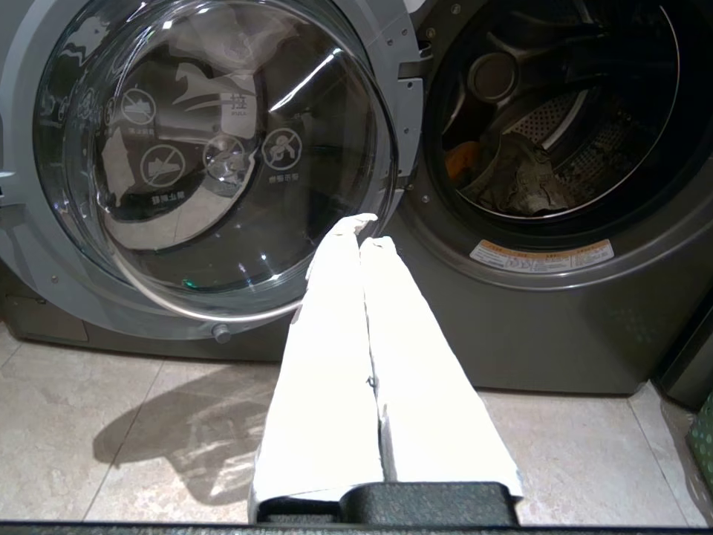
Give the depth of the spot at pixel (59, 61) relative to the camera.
16.5 inches.
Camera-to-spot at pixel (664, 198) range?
32.5 inches.
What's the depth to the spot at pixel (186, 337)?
25.9 inches.
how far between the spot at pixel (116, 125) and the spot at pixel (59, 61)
3.4 inches.
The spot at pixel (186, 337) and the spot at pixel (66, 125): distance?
12.6 inches.
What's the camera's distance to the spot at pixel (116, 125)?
19.5 inches.
